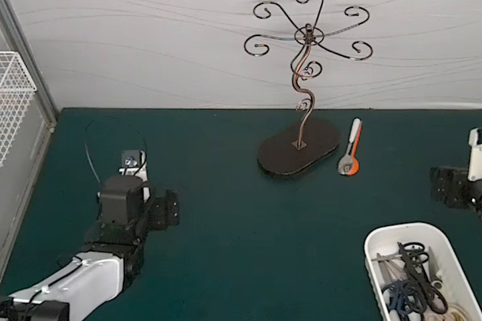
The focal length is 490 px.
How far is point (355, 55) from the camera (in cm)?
87.6
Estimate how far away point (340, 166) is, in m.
1.141
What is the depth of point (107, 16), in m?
1.042
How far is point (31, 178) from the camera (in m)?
1.169
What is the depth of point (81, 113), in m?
1.233
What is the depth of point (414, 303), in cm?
88.4
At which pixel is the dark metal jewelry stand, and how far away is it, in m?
(307, 38), 0.923 m
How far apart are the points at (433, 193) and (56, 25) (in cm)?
85.5
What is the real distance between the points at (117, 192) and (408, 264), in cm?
57.1
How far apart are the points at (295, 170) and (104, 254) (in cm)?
53.8
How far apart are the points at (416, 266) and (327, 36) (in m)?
0.475
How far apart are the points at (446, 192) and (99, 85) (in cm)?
84.5
